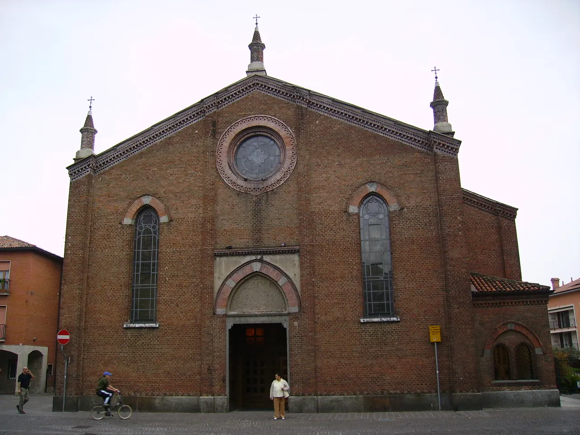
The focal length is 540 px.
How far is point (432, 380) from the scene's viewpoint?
63.1ft

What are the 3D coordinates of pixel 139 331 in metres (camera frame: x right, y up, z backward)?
(-5.95, -4.48, -21.23)

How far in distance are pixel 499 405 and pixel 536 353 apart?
7.87 feet

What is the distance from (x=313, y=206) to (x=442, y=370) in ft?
25.2

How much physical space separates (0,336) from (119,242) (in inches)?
603

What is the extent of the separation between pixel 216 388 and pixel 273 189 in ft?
26.2

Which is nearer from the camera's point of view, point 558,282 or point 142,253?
point 142,253

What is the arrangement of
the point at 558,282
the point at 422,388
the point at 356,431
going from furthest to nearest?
the point at 558,282, the point at 422,388, the point at 356,431

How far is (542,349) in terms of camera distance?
19.7 m

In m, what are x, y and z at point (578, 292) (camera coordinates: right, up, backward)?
(25.34, -6.54, -47.19)

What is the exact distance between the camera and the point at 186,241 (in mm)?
21766

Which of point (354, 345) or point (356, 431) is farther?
point (354, 345)

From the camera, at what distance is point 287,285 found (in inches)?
813

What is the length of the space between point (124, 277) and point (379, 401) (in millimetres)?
11108

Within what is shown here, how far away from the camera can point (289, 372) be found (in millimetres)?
20000

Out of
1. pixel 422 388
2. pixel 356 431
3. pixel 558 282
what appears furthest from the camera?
pixel 558 282

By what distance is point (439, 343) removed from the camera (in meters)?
19.4

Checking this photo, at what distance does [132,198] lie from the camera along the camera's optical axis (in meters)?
22.8

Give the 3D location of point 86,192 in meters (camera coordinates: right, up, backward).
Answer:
(-8.70, 1.06, -23.03)

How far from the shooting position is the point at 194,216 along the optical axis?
72.0 feet

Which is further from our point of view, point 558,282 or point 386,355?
point 558,282

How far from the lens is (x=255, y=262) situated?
21031 millimetres

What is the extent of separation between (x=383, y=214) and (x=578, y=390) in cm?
1415
